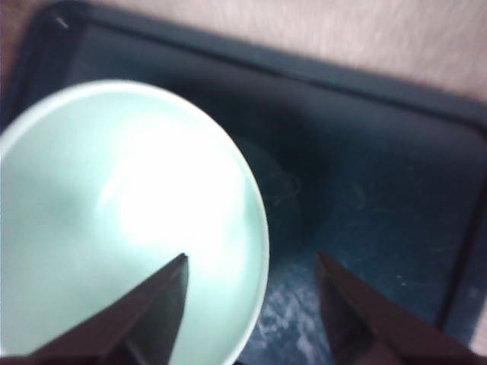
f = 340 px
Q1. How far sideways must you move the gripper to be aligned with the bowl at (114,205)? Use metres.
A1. Probably 0.070 metres to the left.

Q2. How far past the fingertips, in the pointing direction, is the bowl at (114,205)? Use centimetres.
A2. 5.6 centimetres ahead.

